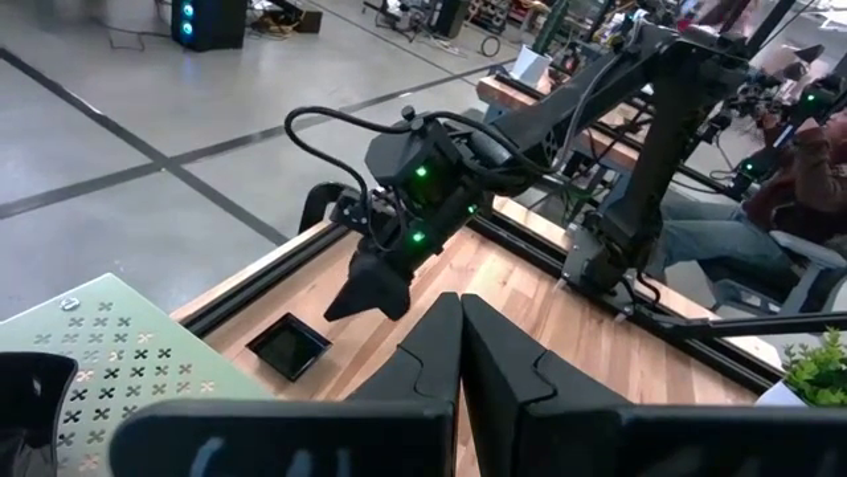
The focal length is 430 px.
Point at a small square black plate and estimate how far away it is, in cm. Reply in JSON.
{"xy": [289, 346], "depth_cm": 43.9}
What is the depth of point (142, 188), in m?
1.798
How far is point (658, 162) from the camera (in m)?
0.552
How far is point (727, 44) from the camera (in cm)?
43.8
